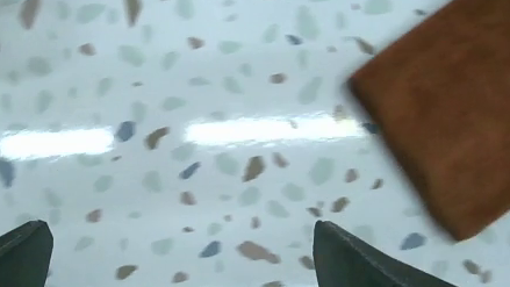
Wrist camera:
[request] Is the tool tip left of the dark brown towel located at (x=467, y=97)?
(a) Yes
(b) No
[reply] (a)
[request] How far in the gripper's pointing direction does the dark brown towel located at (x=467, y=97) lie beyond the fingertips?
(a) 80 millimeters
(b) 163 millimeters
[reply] (b)
